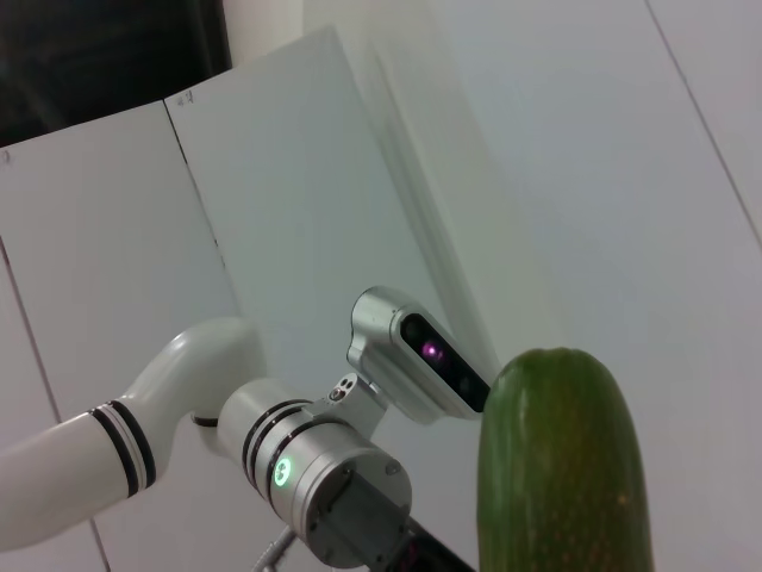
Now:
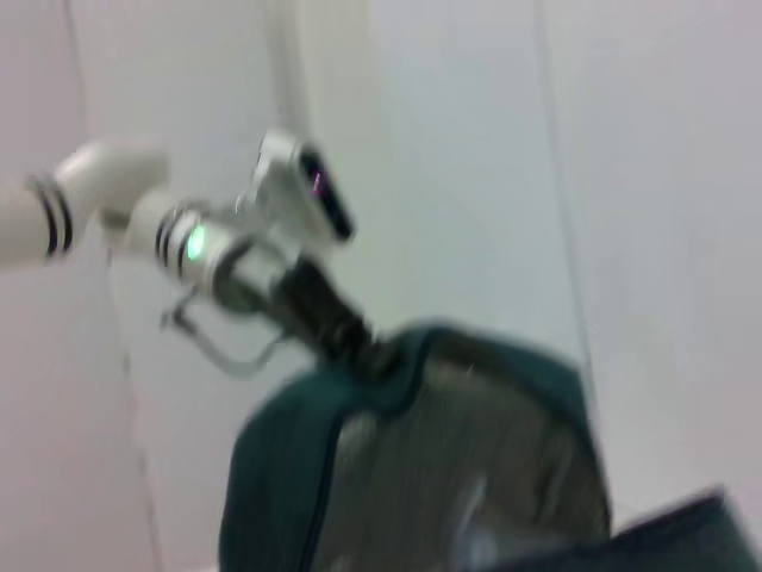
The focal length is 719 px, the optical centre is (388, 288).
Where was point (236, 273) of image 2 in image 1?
[334, 519]
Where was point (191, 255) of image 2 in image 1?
[278, 487]
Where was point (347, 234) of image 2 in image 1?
[481, 402]
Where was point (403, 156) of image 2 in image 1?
[549, 240]
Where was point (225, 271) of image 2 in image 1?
[320, 516]
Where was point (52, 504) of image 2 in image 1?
out of view
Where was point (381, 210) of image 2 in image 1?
[539, 303]
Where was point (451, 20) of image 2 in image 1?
[571, 75]
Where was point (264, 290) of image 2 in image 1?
[367, 551]
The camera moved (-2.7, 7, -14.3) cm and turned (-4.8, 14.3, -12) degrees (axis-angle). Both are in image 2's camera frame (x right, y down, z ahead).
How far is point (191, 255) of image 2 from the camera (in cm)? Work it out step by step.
Same point in image 1: (278, 487)
Lens distortion: small
Without the rotation = (278, 487) rotated by (4.8, -14.3, 12) degrees = (52, 389)
Disparity in x = 52 - 191 = -139 px
Pixels from centre = 52 - 388 = -336 px
Depth = (focal length * move right - pixels from centre * move ahead) / disparity = (719 * (-2.7) - (-336) * (-14.3)) / (-139) = (-1941.3 - 4804.8) / (-139) = -6746.1 / (-139) = 48.5 cm
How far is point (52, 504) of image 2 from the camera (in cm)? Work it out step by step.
Same point in image 1: out of view, so can't triangulate
Depth ≈ 131.5 cm
